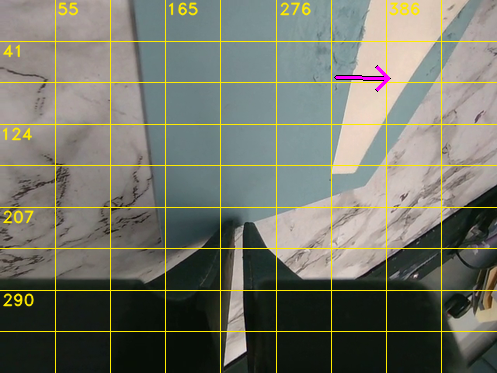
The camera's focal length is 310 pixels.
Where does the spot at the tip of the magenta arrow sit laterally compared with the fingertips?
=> 74 millimeters right.
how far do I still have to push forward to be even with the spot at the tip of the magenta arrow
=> Something like 56 millimeters.
